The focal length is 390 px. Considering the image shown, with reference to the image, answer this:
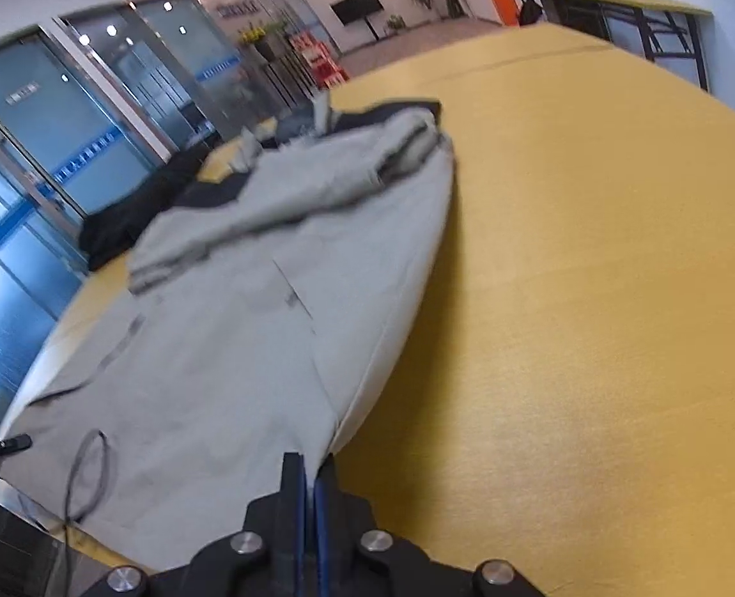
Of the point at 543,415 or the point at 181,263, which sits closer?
the point at 543,415

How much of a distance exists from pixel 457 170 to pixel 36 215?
2.09m

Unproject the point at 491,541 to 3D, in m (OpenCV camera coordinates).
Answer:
(0.059, 0.102, 0.143)

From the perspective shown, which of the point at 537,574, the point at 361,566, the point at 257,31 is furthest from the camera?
the point at 257,31

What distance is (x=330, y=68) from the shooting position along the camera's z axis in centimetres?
409.8

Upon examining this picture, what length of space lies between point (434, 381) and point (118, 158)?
261.2 cm

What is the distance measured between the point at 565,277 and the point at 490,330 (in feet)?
0.21

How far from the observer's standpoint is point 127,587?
0.05m

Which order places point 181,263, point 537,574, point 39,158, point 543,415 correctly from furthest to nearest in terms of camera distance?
point 39,158
point 181,263
point 543,415
point 537,574

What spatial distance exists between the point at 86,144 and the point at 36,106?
44.9 centimetres

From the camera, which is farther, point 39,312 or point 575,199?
point 39,312

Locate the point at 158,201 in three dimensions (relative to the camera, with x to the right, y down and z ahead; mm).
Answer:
(-518, -269, 890)

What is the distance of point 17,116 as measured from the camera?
137.1 cm

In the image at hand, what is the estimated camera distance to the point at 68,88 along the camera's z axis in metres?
1.72

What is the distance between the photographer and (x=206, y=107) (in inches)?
119.19

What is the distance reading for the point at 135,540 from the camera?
0.19 metres

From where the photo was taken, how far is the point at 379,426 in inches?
8.34

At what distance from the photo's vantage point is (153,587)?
5.4 cm

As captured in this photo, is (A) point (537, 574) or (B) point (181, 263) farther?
(B) point (181, 263)

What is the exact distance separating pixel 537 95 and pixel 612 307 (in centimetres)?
39.0

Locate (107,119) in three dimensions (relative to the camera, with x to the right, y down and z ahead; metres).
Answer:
(-1.618, -1.282, 1.996)

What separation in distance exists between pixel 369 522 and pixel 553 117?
458 mm

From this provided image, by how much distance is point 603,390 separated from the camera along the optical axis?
17.0cm
